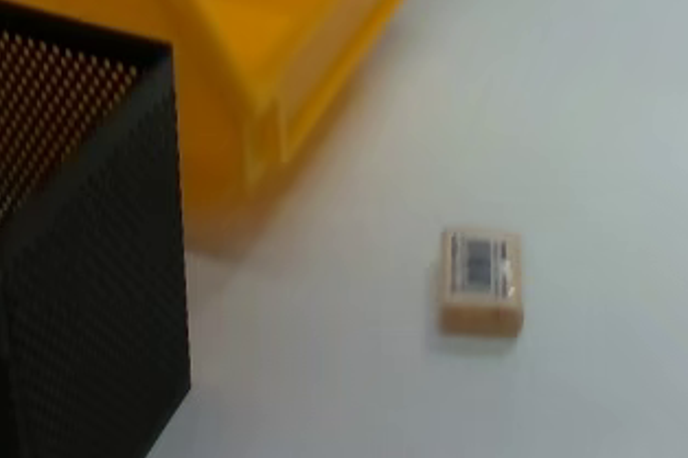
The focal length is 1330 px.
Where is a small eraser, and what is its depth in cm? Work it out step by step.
Pixel: (478, 290)
Opposite edges: (441, 282), (520, 282)
Apparent span = 520 − 441 = 79 px
True span ≈ 2.2 cm
Distance = focal length × true span / apparent span = 1330 × 2.2 / 79 = 37.0 cm
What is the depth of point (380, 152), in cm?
43.6
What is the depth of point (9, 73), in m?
0.305
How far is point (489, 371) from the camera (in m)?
0.360
